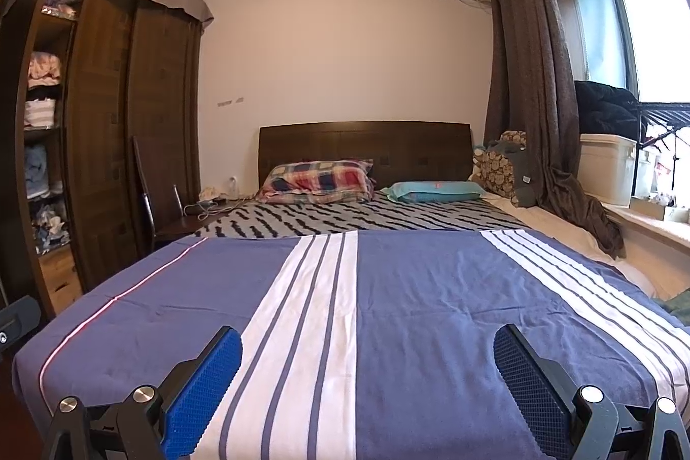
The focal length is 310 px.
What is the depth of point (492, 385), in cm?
35.5
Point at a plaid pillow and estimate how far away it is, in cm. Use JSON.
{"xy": [344, 180], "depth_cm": 174.1}
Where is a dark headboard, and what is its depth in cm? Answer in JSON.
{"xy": [406, 151], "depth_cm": 205.4}
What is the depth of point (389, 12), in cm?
182.6
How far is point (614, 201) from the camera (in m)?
1.057
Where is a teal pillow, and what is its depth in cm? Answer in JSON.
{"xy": [409, 192], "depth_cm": 171.3}
